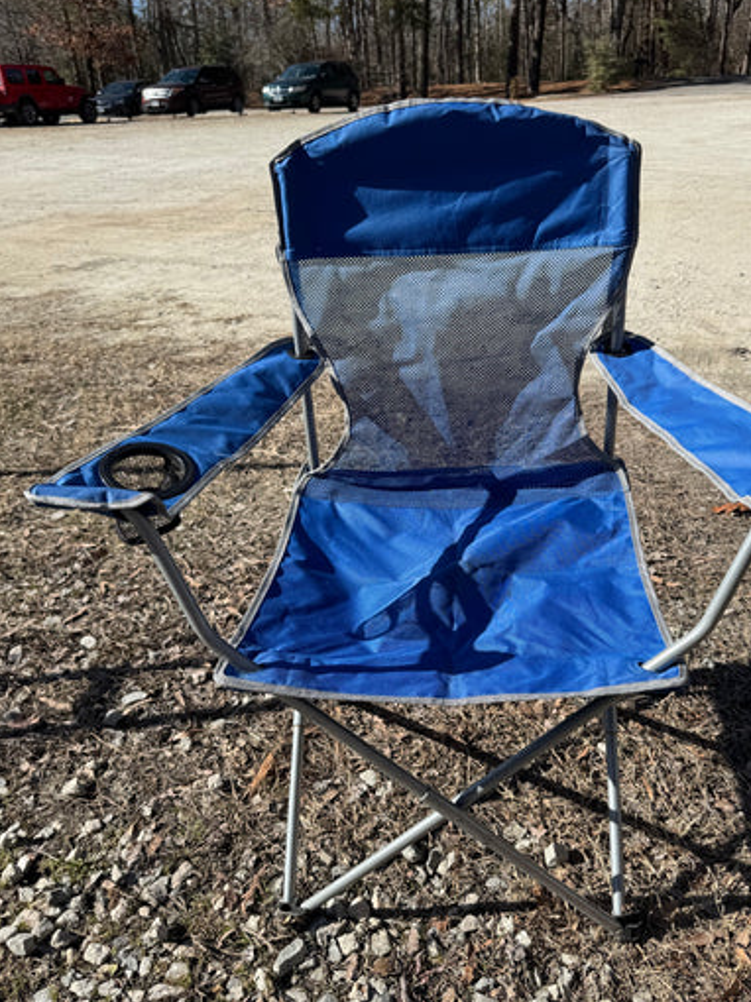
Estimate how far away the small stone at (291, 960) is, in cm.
150.5
